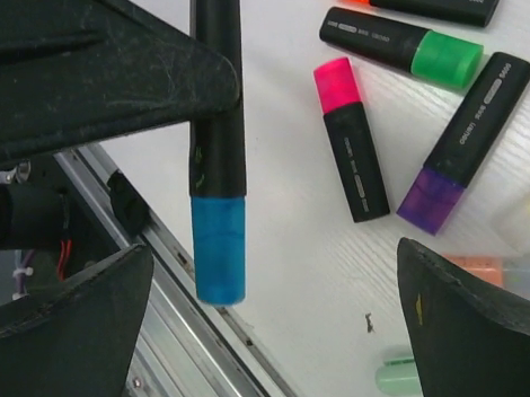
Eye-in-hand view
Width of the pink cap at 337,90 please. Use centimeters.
2.5cm
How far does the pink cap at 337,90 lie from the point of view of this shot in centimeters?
28.2cm
